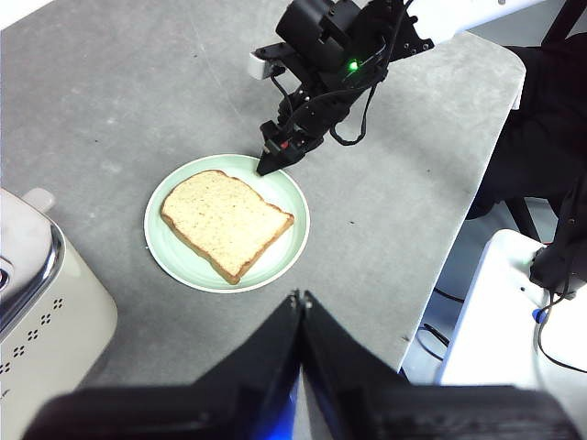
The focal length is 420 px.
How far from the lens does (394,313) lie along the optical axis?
495 mm

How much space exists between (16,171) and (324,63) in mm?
423

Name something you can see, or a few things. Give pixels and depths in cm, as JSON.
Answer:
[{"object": "bread", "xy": [225, 220], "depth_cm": 52.3}, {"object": "white box", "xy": [514, 312], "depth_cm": 50.2}, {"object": "plate", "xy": [158, 250], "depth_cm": 49.7}, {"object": "toaster", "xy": [36, 302], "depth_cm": 29.1}]

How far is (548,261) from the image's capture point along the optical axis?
0.499 m

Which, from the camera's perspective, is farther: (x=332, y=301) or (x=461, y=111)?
(x=461, y=111)

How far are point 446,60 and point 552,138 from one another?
0.329 metres

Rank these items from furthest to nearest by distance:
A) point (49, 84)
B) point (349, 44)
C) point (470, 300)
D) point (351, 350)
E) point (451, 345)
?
point (49, 84) > point (470, 300) > point (451, 345) > point (349, 44) > point (351, 350)

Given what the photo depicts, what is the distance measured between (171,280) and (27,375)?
0.602 feet

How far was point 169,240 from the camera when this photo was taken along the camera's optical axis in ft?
1.670

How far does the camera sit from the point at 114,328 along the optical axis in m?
0.434

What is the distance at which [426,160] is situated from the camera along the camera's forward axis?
2.040 ft

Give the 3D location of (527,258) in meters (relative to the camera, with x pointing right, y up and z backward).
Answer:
(0.296, -0.049, -0.545)

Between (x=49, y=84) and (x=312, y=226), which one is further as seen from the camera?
(x=49, y=84)

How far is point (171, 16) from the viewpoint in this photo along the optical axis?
2.418 ft

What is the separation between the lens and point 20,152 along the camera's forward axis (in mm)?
558

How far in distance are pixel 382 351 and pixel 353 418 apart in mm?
433

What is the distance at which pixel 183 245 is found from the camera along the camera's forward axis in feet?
1.664

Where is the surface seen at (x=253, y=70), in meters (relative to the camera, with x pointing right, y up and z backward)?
(-0.049, 0.159, -0.442)
